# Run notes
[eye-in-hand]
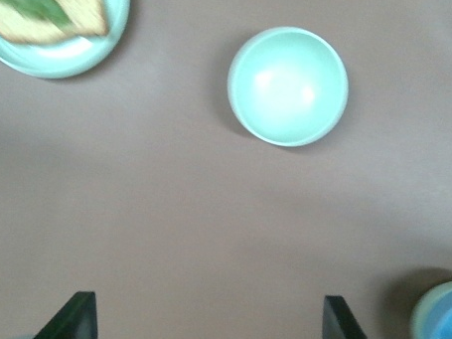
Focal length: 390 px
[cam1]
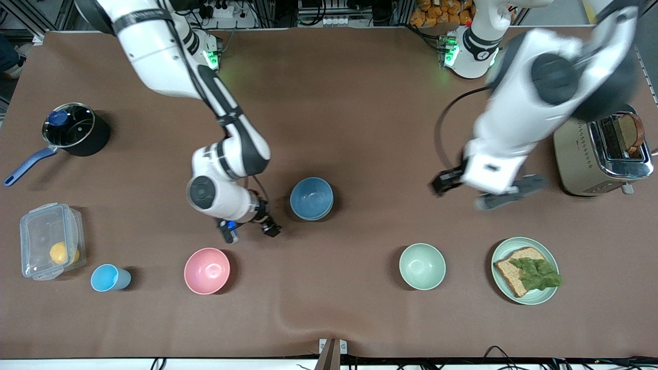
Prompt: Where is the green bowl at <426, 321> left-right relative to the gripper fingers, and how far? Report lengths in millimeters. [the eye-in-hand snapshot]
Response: 246 mm right

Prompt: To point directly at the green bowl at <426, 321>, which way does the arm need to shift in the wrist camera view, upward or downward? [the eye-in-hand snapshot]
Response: down

